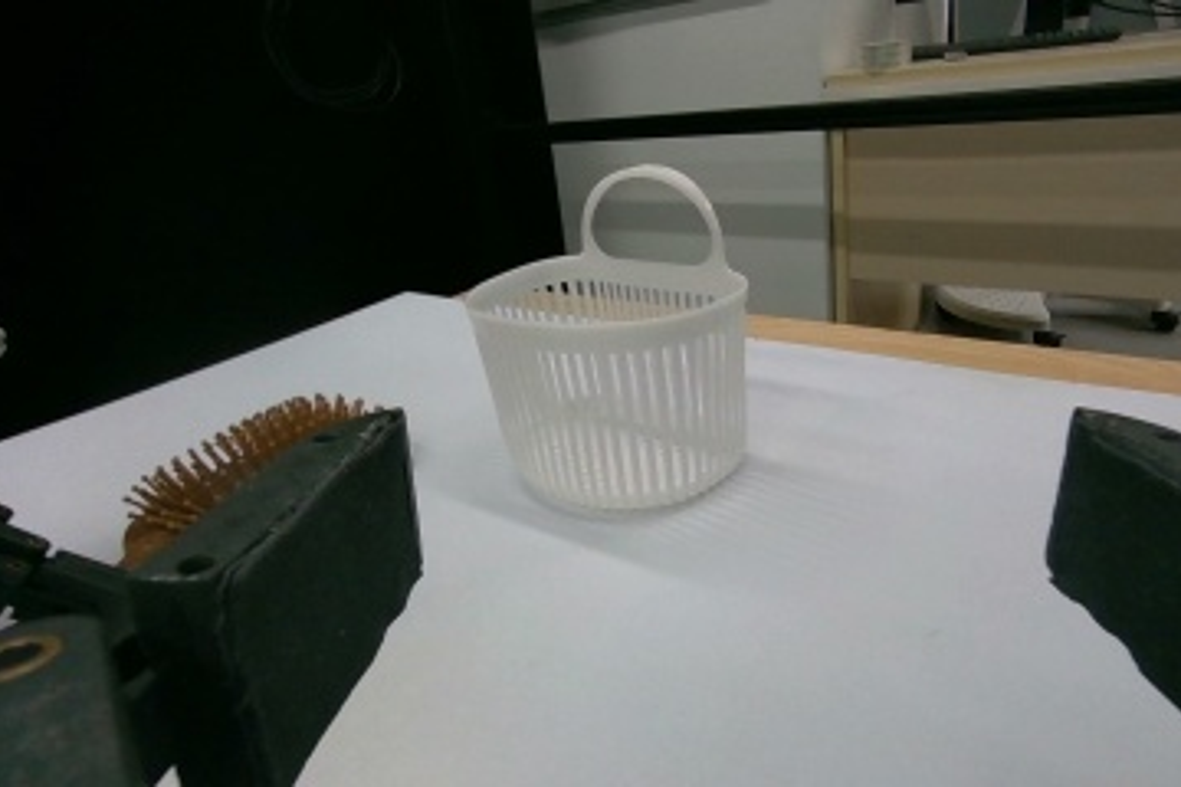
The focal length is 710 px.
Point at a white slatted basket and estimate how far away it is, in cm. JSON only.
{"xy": [611, 385], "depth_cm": 29.6}
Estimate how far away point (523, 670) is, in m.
0.250
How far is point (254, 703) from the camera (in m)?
0.061
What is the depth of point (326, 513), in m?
0.073
